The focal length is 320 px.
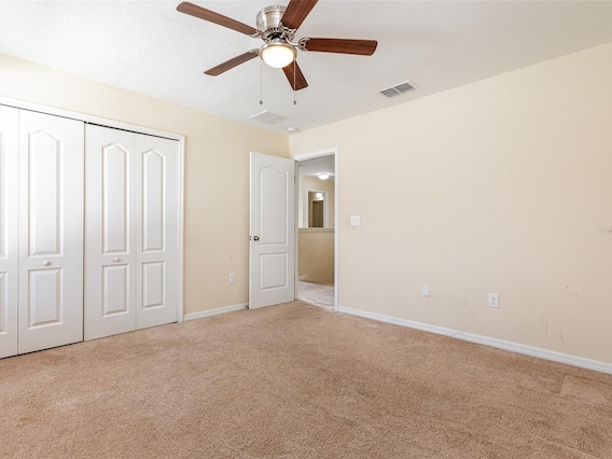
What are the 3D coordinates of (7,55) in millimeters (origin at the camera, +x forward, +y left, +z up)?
(2505, 2428, 1412)

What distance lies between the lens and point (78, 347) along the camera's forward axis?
276 cm

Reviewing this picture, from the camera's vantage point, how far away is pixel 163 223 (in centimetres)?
344

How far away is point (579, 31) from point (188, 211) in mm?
3735

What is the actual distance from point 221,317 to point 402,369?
7.17ft

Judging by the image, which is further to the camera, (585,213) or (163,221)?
(163,221)

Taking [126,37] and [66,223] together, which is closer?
[126,37]

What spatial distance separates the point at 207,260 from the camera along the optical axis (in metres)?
3.85

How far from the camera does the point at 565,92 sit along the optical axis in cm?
266

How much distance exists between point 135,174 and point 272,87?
1.64 metres

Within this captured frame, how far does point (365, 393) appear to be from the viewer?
2.08m

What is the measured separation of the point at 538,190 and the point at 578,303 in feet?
3.09

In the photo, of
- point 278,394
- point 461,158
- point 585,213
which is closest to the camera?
point 278,394

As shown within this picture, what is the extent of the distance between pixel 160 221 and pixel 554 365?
3.79m

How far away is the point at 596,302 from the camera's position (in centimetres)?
253

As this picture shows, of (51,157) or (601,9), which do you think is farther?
(51,157)

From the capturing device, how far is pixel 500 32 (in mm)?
2329

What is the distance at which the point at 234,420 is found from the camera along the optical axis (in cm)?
175

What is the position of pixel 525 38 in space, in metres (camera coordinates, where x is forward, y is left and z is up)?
(2.39, -1.59, 1.39)

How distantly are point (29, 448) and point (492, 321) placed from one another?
3379 mm

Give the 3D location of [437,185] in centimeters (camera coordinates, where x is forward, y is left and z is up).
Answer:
(336, -135, 45)

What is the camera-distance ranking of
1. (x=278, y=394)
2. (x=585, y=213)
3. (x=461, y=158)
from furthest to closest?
(x=461, y=158) → (x=585, y=213) → (x=278, y=394)

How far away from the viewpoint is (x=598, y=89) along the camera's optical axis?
2.53 metres
